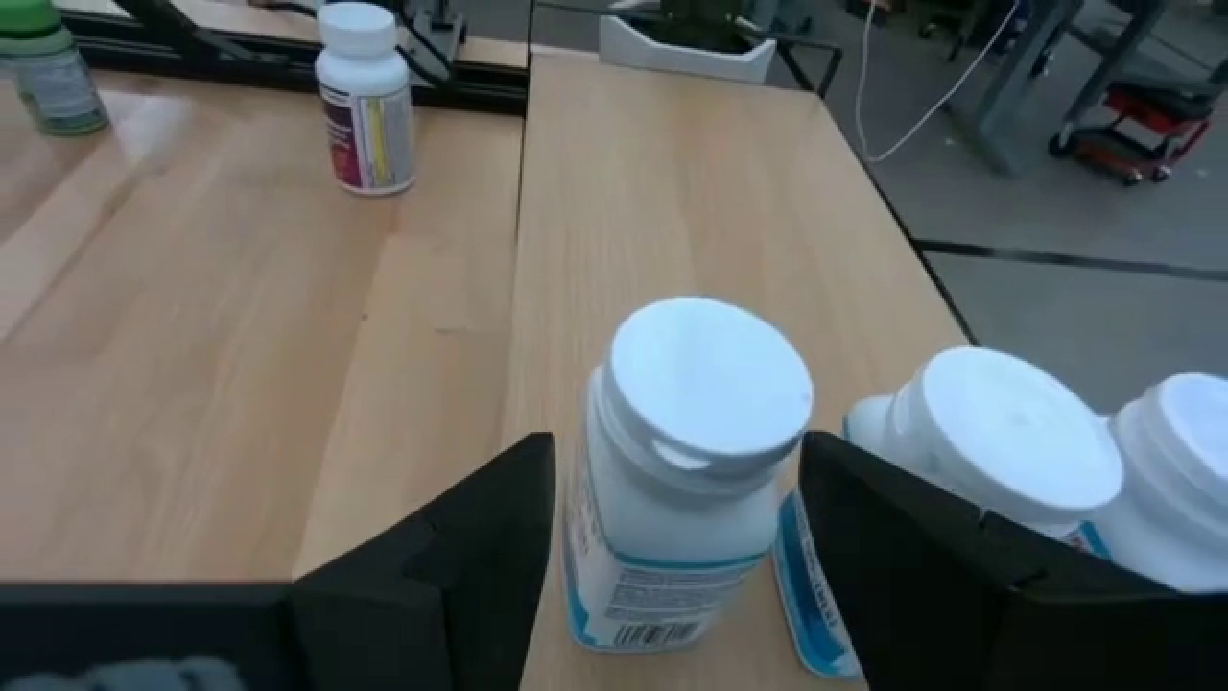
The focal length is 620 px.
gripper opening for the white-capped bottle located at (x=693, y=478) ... 3.8 centimetres.
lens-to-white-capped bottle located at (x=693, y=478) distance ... 10.1 centimetres.
